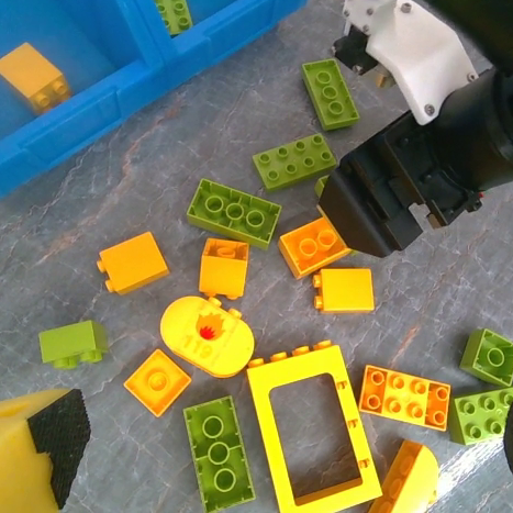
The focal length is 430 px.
### If the robot pushed the orange brick at (31, 74) sideways toward the green brick at (170, 2), would it push to the left or right, as seen by the camera?
right

### Were the green brick at (170, 2) swapped with the orange brick at (31, 74), would the green brick at (170, 2) move toward the left side of the frame?
yes

